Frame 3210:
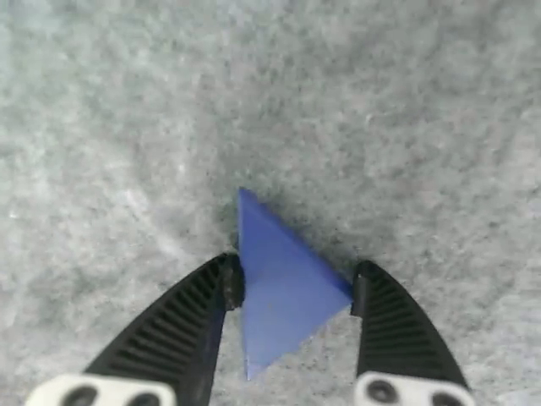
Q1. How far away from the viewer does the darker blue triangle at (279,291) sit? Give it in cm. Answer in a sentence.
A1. I'd say 11.4 cm.

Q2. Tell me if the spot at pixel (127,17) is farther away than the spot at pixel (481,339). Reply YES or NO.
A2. NO

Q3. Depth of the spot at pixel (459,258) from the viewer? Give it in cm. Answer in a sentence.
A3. It's 11.6 cm away.

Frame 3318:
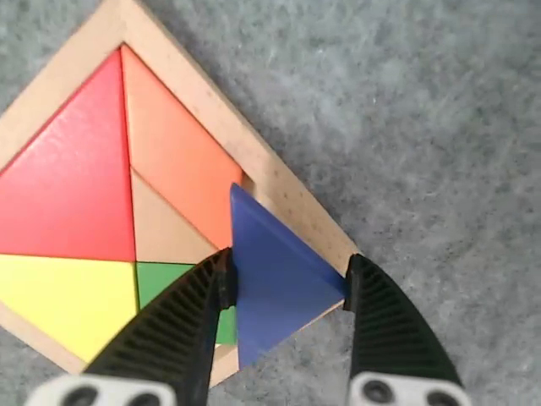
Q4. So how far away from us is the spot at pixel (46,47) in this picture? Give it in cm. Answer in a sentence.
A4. The camera is 11.4 cm from the spot at pixel (46,47).

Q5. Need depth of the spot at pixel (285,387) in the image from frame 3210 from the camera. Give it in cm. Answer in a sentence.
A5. I'd say 13.7 cm.

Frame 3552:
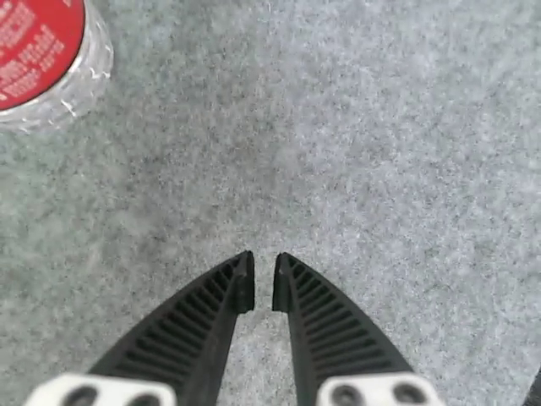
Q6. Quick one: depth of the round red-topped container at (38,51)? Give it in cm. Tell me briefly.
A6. Close to 10.8 cm.

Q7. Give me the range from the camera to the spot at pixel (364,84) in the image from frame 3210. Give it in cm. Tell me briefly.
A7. 9.7 cm.

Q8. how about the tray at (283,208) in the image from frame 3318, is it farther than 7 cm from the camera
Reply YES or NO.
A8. YES

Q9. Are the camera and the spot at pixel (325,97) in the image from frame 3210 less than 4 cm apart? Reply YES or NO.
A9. NO

